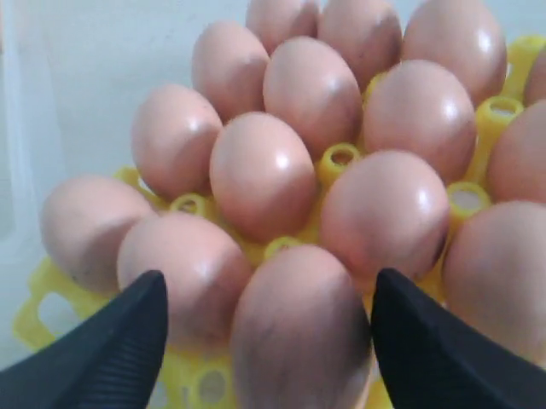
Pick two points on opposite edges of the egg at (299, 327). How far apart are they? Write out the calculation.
Physical size ≈ 3.7 cm
Edge pixels: (232, 327), (368, 327)
Size in the image = 368 − 232 = 136 px
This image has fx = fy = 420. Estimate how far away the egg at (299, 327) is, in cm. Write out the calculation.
Depth = focal length × physical size / size in the image = 420 × 3.7 / 136 = 11.4 cm
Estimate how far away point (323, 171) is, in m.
0.165
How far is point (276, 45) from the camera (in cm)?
20.5
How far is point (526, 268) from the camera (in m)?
0.109
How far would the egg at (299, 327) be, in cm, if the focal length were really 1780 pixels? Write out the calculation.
Depth = focal length × physical size / size in the image = 1780 × 3.7 / 136 = 48.4 cm
